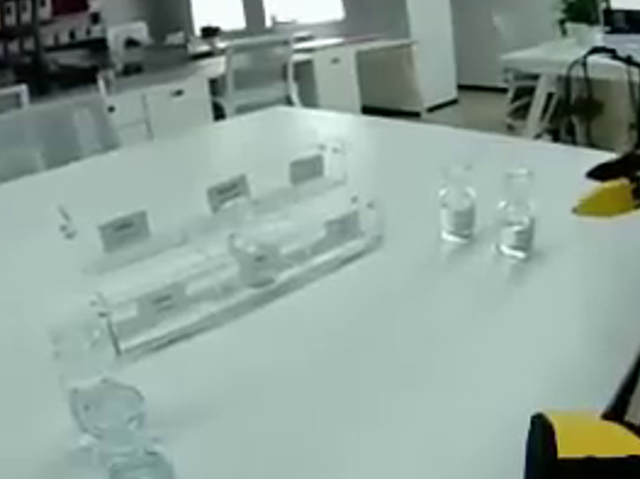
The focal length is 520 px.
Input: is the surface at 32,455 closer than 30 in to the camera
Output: Yes.
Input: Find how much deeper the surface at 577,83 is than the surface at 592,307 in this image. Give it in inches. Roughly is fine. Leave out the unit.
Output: 70
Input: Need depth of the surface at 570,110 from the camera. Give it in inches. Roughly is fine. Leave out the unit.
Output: 90
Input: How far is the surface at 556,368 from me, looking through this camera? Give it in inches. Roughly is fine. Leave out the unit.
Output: 15
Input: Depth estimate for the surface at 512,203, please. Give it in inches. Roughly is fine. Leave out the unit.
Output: 21
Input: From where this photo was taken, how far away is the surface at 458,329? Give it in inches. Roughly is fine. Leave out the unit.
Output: 18
